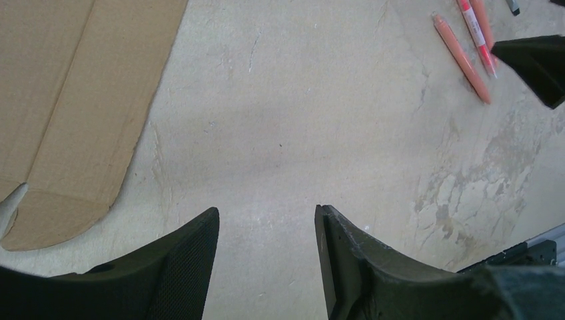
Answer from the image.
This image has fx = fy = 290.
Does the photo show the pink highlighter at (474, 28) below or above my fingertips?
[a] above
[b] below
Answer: [a] above
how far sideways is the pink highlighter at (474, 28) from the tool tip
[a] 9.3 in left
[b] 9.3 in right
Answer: [b] 9.3 in right
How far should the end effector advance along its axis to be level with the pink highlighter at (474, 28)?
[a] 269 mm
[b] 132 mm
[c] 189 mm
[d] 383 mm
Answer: [a] 269 mm
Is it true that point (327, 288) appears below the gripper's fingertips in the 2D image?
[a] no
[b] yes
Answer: [b] yes
